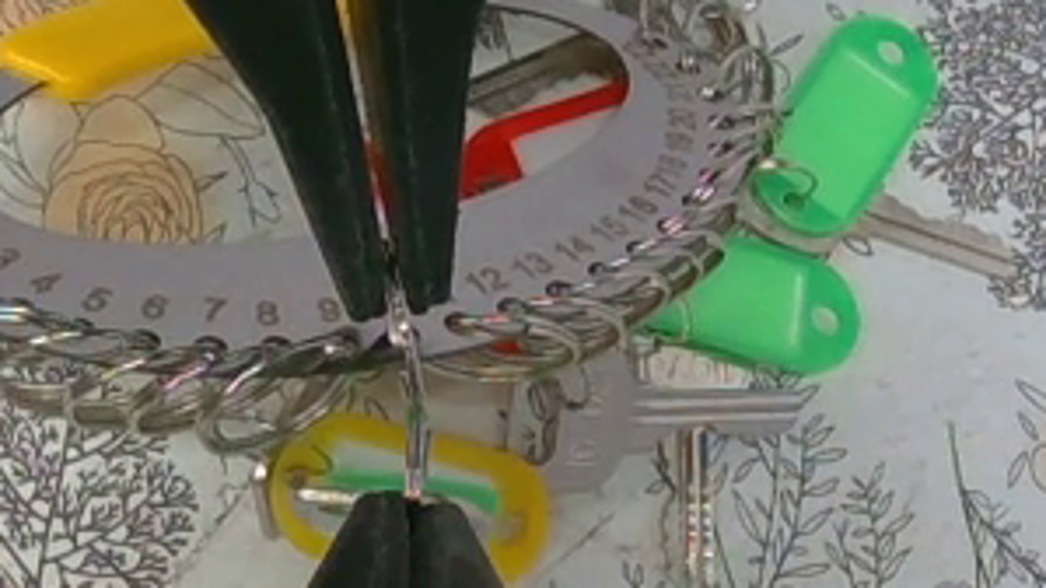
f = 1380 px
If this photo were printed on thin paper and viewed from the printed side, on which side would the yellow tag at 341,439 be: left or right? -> left
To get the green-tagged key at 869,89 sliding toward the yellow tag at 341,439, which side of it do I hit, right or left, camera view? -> right
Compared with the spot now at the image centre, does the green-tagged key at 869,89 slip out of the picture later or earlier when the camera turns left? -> earlier
